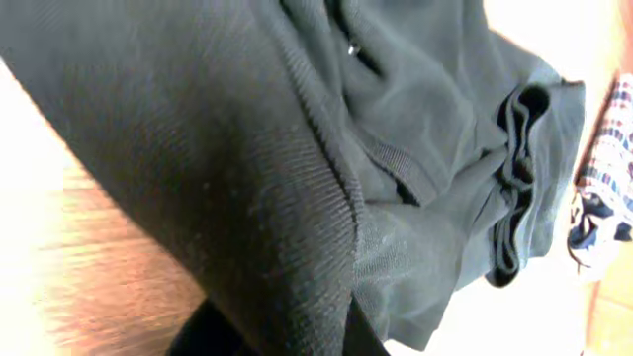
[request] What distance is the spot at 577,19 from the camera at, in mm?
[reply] About 360 millimeters.
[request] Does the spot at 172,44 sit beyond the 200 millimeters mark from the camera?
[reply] No.
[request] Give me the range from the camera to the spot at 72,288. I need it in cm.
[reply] About 10.1 centimeters.
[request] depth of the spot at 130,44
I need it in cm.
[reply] About 8.7 centimeters.
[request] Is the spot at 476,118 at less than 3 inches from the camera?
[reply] No.
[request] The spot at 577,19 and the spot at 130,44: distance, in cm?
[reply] About 46.4 centimeters.
